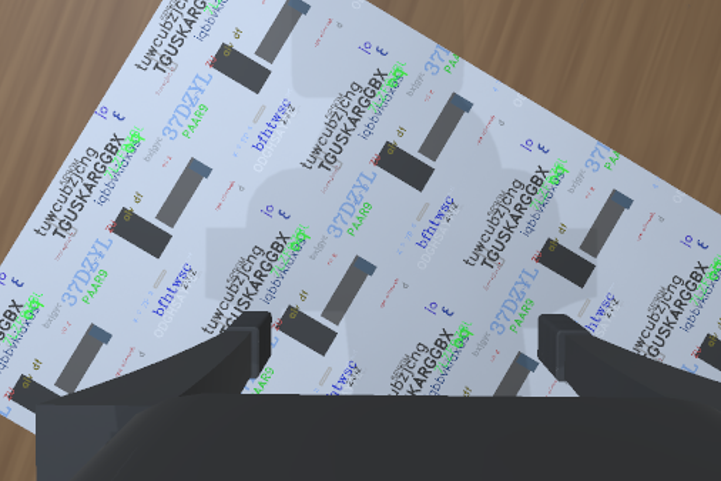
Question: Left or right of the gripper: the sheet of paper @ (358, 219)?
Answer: Left.

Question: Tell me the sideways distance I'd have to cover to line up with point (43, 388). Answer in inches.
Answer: Left: 5.4 in.

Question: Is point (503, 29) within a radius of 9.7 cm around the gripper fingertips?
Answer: Nope.

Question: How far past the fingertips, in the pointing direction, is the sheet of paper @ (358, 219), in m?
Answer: 0.020 m.

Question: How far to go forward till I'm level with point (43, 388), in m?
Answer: 0.015 m.

